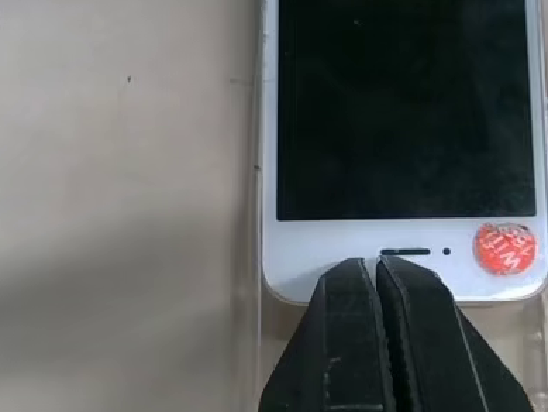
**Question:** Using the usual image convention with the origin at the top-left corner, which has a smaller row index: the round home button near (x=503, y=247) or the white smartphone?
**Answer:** the white smartphone

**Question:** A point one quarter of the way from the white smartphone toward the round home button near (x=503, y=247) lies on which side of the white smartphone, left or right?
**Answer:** right

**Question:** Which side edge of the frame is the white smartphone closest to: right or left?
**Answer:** right

